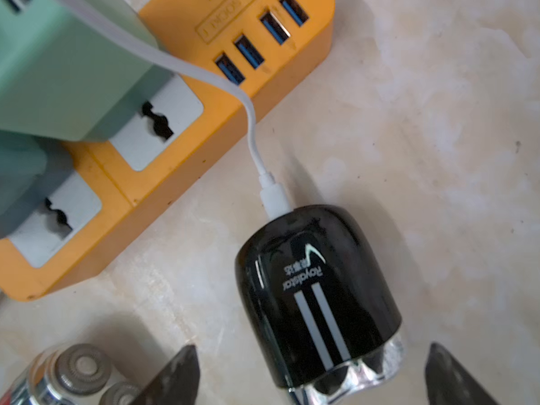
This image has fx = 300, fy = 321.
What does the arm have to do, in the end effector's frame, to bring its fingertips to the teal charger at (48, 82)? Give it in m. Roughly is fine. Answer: Left 0.07 meters, then up 0.08 meters, then forward 0.01 meters
